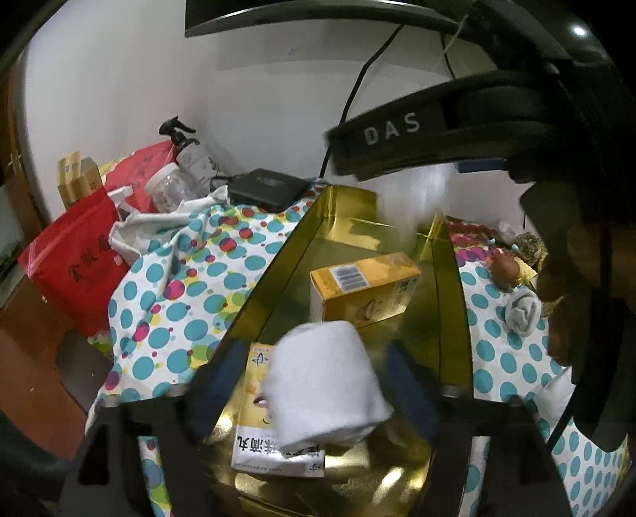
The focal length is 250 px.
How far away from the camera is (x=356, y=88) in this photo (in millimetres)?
272

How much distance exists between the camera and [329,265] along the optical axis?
0.27m

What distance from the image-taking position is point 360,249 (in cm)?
29.0

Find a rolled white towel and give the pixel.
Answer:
[326, 386]

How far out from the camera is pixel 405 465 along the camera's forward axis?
11.9 centimetres

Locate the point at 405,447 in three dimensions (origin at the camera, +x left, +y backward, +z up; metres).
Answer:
(-0.063, -0.130, -0.120)

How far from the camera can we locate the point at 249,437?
109 millimetres

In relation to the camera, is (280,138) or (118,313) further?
(280,138)

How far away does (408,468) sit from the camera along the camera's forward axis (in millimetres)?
117

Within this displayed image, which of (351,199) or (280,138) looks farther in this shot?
(280,138)

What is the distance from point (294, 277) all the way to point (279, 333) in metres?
0.07

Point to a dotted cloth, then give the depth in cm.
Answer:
(191,286), 24.0 cm

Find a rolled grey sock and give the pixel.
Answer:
[523, 310]

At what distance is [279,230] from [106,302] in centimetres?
27.0

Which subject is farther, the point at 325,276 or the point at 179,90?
the point at 179,90

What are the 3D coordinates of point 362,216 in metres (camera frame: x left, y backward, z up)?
(-0.067, -0.326, 0.080)

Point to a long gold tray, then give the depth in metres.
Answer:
[278,271], 0.204 metres

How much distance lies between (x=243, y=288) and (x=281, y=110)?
306 millimetres

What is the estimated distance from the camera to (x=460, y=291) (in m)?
0.17

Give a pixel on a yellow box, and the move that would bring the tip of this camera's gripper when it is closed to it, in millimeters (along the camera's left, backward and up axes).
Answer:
(366,290), offset (-37, -41, 23)

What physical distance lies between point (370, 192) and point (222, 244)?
201 mm

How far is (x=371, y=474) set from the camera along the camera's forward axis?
0.388 feet
